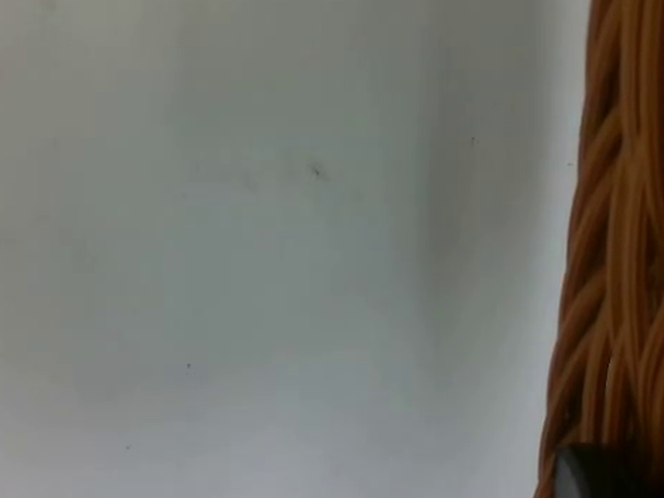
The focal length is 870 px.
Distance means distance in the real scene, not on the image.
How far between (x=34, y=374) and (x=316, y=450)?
10.2 centimetres

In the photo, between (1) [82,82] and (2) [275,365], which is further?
(2) [275,365]

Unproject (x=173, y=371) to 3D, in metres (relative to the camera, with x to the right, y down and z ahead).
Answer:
(-0.049, 0.038, 0.268)

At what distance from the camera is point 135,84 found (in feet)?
0.799

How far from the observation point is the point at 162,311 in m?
0.262

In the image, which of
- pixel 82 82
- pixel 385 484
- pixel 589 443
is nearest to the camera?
pixel 589 443

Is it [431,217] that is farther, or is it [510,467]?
[510,467]

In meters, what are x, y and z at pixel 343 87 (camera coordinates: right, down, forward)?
(0.004, -0.051, 0.275)

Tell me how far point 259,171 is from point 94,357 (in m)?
0.075

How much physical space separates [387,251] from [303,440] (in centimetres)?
7.1

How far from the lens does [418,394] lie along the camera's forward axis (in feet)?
1.038

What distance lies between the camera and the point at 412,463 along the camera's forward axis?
1.056ft

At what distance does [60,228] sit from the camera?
0.793 ft

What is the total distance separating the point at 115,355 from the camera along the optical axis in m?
0.257

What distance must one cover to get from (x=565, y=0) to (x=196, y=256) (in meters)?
0.158

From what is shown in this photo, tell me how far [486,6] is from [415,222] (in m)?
0.075

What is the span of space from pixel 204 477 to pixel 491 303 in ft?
0.400

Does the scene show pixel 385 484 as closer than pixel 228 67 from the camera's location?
No

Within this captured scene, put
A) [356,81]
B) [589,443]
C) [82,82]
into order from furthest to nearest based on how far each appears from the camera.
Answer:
[356,81]
[82,82]
[589,443]

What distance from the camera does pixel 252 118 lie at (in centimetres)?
26.3

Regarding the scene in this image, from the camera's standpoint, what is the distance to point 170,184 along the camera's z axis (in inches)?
10.02

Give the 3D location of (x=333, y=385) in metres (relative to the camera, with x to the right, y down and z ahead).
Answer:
(0.000, 0.047, 0.297)

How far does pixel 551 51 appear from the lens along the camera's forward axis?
0.311 metres
